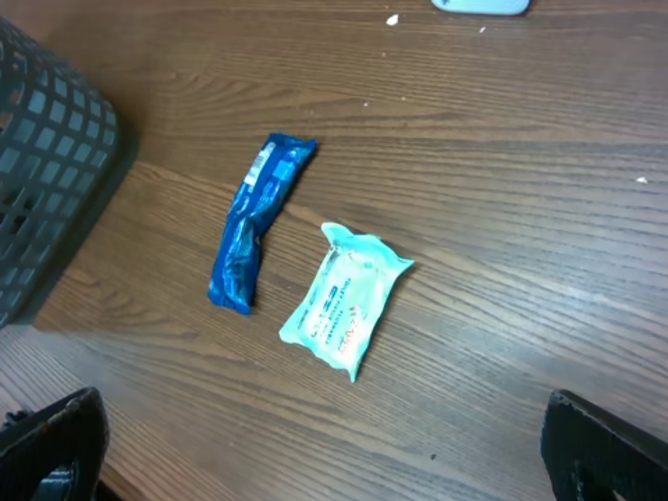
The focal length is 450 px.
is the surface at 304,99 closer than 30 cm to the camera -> No
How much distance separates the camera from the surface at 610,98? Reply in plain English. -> The distance between the lens and the surface at 610,98 is 35.4 cm.
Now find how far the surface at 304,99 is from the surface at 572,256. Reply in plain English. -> Measured point to point, the surface at 572,256 and the surface at 304,99 are 30.0 cm apart.
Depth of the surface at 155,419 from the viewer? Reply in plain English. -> The camera is separated from the surface at 155,419 by 49.3 cm.
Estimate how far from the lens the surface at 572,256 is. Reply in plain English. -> From where the picture was taken, the surface at 572,256 is about 34.6 cm away.
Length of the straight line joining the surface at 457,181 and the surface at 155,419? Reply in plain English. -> From the surface at 457,181 to the surface at 155,419 it is 40.5 cm.
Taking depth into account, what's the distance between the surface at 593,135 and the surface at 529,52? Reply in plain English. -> Measured in 3D, the distance from the surface at 593,135 to the surface at 529,52 is 9.3 cm.
